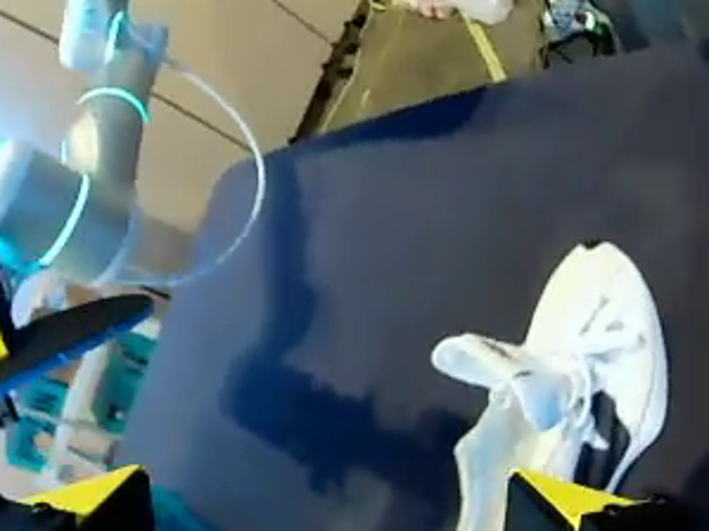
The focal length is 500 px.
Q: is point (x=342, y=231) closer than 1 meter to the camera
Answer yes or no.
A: Yes.
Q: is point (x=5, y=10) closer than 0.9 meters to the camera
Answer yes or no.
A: No.
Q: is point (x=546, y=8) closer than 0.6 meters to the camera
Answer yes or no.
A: No.
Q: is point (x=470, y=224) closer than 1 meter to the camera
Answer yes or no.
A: Yes.
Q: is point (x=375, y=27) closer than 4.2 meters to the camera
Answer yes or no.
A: Yes.
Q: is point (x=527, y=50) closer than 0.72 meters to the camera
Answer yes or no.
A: No.
